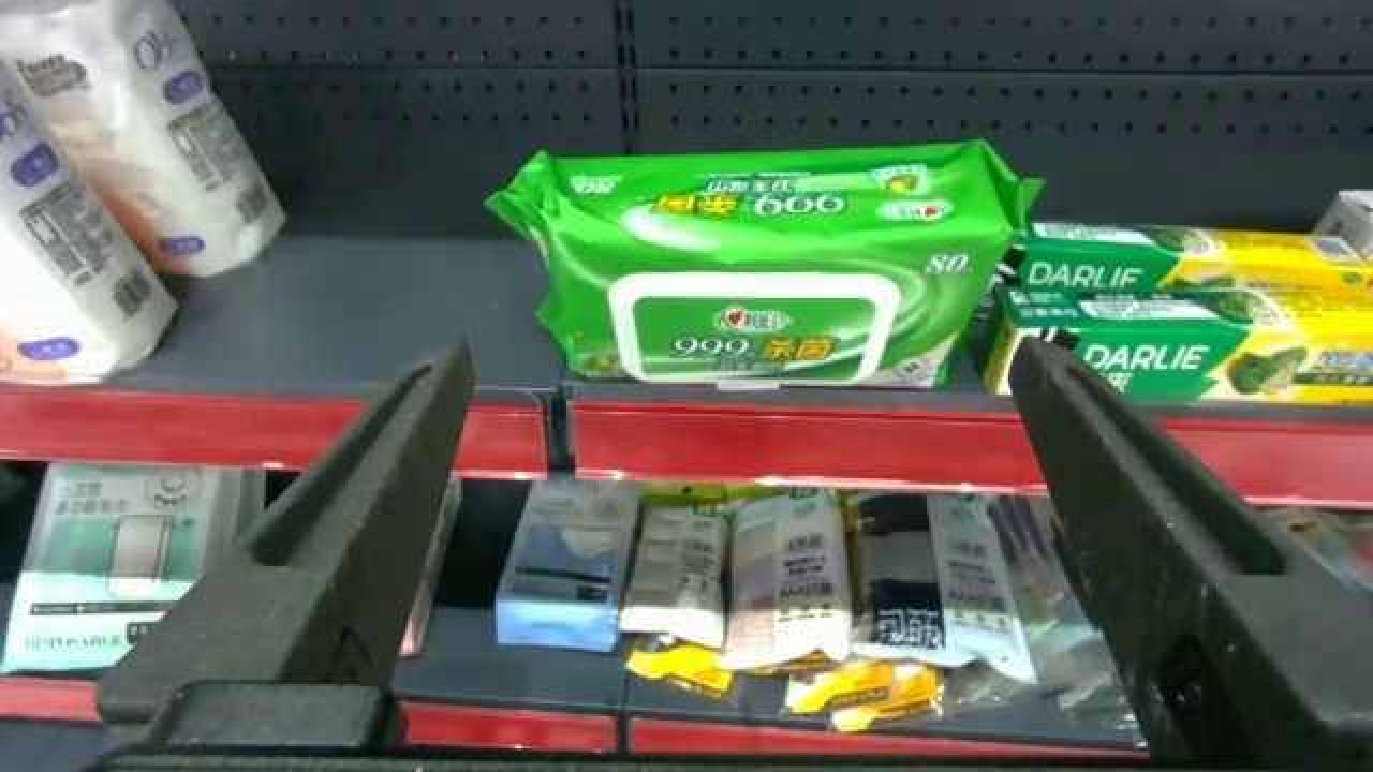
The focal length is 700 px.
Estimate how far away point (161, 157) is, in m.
0.391
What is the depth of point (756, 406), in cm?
34.3
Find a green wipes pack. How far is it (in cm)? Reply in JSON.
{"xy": [749, 271], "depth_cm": 28.0}
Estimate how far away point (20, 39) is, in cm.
33.4
